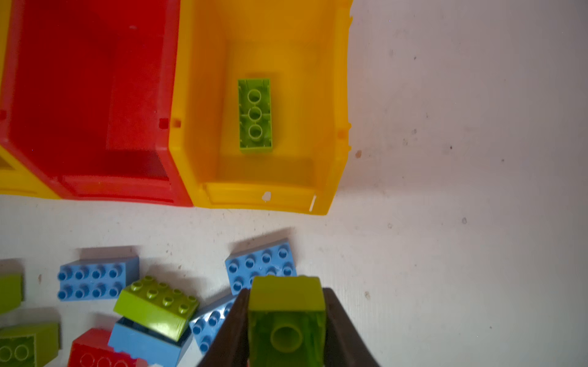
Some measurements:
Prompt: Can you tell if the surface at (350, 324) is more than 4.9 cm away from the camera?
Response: yes

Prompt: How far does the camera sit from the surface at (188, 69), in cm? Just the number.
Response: 14.1

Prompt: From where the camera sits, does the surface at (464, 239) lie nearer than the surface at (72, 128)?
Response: no

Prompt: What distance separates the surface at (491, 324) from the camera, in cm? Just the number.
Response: 21.0

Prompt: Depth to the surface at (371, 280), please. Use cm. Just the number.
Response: 21.3

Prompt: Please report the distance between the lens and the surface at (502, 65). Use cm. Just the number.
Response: 22.2

